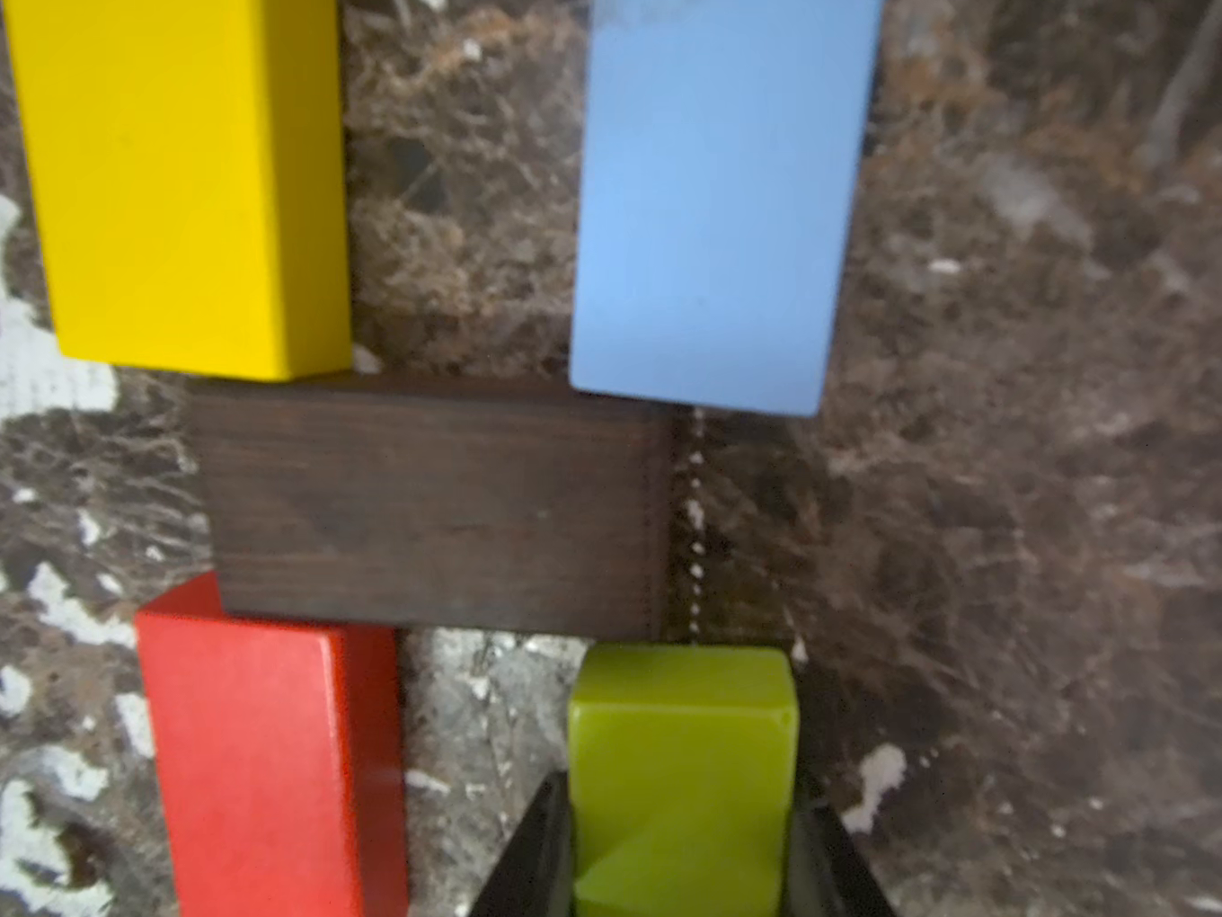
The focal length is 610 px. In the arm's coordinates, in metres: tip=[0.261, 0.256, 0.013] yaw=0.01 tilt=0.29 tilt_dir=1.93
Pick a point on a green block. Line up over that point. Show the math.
Green block: pixel (683, 715)
Spot straight below the gripper: (678, 808)
Gap right in the picture ≈ 0.002 m
Gap up in the picture ≈ 0.024 m
Picture right, in the arm's axes = (cos(yaw), sin(yaw)) = (cos(0.01), sin(0.01)) = (1.000, 0.010)
Picture up, in the arm's axes = (-sin(yaw), cos(yaw)) = (-0.010, 1.000)
Move = gap right × picture right + gap up × picture up = 0.002 × (1.000, 0.010) + 0.024 × (-0.010, 1.000) = (0.002, 0.024) m
Goal = tip + move = (0.261, 0.256) + (0.002, 0.024) = (0.263, 0.280) m
Distance to move = √(0.002² + 0.024²) = 0.024 m
Lined up already (within 0.02 m)? 0.024 ≥ 0.02, so no
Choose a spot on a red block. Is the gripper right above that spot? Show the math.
Red block: pixel (274, 791)
Spot straight below the gripper: (678, 808)
Gap right in the picture ≈ -0.057 m
Gap up in the picture ≈ 0.008 m
Picture right, in the arm's axes = (cos(yaw), sin(yaw)) = (cos(0.01), sin(0.01)) = (1.000, 0.010)
Picture up, in the arm's axes = (-sin(yaw), cos(yaw)) = (-0.010, 1.000)
Move = gap right × picture right + gap up × picture up = -0.057 × (1.000, 0.010) + 0.008 × (-0.010, 1.000) = (-0.057, 0.007) m
Goal = tip + move = (0.261, 0.256) + (-0.057, 0.007) = (0.204, 0.263) m
Distance to move = √((-0.057)² + 0.007²) = 0.057 m
Lined up (within 0.02 m)? 0.057 ≥ 0.02, so no
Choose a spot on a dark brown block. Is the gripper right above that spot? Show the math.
Dark brown block: pixel (436, 503)
Spot straight below the gripper: (678, 808)
Gap right in the picture ≈ -0.029 m
Gap up in the picture ≈ 0.048 m
Picture right, in the arm's axes = (cos(yaw), sin(yaw)) = (cos(0.01), sin(0.01)) = (1.000, 0.010)
Picture up, in the arm's axes = (-sin(yaw), cos(yaw)) = (-0.010, 1.000)
Move = gap right × picture right + gap up × picture up = -0.029 × (1.000, 0.010) + 0.048 × (-0.010, 1.000) = (-0.029, 0.048) m
Goal = tip + move = (0.261, 0.256) + (-0.029, 0.048) = (0.232, 0.304) m
Distance to move = √((-0.029)² + 0.048²) = 0.056 m
Lined up (within 0.02 m)? 0.056 ≥ 0.02, so no
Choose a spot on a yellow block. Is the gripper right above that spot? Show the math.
Yellow block: pixel (184, 135)
Spot straight below the gripper: (678, 808)
Gap right in the picture ≈ -0.054 m
Gap up in the picture ≈ 0.088 m
Picture right, in the arm's axes = (cos(yaw), sin(yaw)) = (cos(0.01), sin(0.01)) = (1.000, 0.010)
Picture up, in the arm's axes = (-sin(yaw), cos(yaw)) = (-0.010, 1.000)
Move = gap right × picture right + gap up × picture up = -0.054 × (1.000, 0.010) + 0.088 × (-0.010, 1.000) = (-0.055, 0.087) m
Goal = tip + move = (0.261, 0.256) + (-0.055, 0.087) = (0.206, 0.343) m
Distance to move = √((-0.055)² + 0.087²) = 0.103 m
Lined up (within 0.02 m)? 0.103 ≥ 0.02, so no
